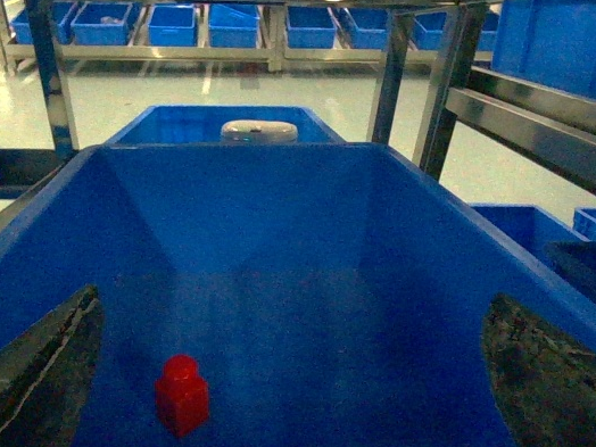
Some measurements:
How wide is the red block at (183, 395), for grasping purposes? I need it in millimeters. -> I'd estimate 45 millimeters.
